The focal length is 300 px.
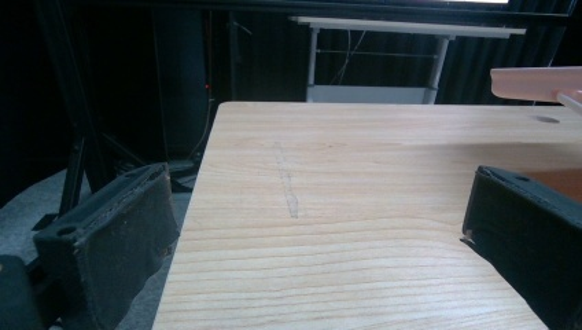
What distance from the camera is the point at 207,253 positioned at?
0.182 m

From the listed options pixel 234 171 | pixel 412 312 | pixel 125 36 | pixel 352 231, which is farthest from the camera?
pixel 125 36

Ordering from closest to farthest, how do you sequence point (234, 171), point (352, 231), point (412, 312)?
point (412, 312)
point (352, 231)
point (234, 171)

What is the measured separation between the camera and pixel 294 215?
220 millimetres

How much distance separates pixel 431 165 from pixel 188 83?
1128 mm

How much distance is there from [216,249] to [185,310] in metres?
0.043

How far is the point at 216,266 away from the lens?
173 millimetres

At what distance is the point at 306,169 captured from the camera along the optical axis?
0.925 feet

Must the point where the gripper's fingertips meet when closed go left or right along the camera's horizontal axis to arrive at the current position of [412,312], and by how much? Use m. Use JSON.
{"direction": "right", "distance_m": 0.052}

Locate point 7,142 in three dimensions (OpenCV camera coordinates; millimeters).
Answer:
(-1024, -83, 1068)

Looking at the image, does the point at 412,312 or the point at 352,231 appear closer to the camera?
the point at 412,312

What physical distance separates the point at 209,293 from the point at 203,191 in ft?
0.331

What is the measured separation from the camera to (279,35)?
121.1 cm

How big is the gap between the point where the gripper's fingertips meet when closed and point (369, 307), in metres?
0.083

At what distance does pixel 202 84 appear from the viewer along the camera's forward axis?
122.6cm

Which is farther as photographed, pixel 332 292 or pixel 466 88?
pixel 466 88

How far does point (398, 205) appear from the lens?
0.778 feet

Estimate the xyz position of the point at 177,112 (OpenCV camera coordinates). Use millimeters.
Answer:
(-484, -227, 1269)

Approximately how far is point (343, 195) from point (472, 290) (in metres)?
0.109

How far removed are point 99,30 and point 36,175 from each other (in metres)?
0.638

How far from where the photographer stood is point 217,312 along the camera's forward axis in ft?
0.481

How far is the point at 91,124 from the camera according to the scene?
80.8cm

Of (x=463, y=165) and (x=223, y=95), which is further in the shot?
(x=223, y=95)

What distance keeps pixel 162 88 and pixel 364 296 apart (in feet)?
4.119

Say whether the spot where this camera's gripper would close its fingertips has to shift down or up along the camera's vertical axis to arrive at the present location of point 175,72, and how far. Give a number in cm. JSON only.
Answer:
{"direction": "up", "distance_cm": 38.0}

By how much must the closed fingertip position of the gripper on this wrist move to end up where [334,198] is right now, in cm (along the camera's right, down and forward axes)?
(2.5, 2.0, 12.9)

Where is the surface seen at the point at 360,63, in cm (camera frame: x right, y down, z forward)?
(30.6, -44.8, 131.6)
